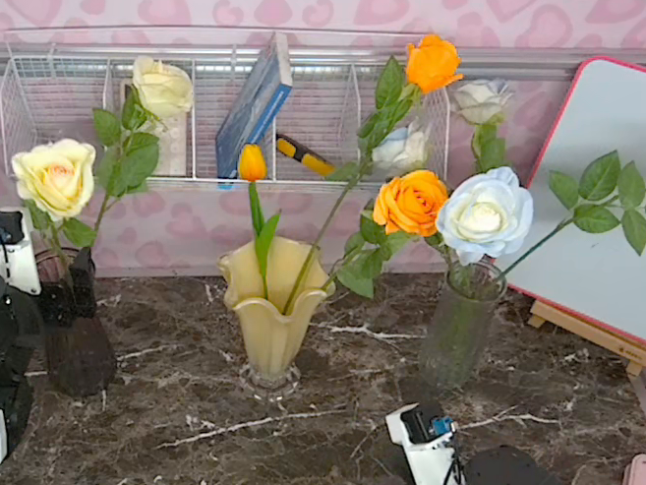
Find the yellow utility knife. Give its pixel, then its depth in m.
(292, 147), 0.998 m
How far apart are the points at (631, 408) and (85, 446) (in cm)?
78.2
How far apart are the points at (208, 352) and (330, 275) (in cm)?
30.0
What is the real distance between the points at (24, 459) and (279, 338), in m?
0.390
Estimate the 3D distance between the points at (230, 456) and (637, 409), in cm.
59.0
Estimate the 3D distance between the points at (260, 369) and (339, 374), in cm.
14.0
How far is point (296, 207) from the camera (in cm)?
118.0
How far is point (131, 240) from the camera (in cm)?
123.2
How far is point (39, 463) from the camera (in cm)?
101.1
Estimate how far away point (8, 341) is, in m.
0.716
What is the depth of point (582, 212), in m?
0.871
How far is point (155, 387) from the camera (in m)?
1.093
